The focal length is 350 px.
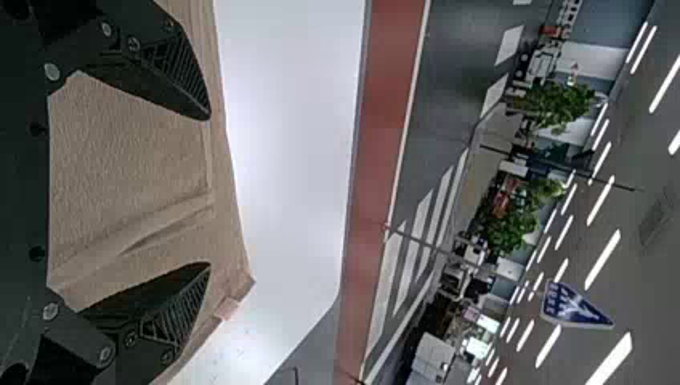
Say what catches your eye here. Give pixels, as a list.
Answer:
- towel (129, 161)

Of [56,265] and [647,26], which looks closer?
[56,265]

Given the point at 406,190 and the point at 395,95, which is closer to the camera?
the point at 395,95

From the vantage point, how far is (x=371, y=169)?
300.9 centimetres

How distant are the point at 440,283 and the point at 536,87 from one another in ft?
17.031

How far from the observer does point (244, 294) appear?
1.408 feet

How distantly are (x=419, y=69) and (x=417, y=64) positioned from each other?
0.434 feet

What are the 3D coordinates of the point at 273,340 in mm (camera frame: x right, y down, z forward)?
(-114, 256, 592)

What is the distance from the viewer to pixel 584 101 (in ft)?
26.110

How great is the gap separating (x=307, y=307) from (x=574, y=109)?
9191 millimetres

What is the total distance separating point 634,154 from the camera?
6.481 metres

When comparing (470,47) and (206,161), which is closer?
(206,161)

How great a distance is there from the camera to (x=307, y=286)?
0.620m

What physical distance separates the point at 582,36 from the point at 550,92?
5.498 metres

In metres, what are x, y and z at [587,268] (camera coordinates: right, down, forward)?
(4.682, 1.470, 6.506)

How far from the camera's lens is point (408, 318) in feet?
22.439

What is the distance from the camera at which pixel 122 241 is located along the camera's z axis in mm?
276

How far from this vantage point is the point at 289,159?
1.456 ft
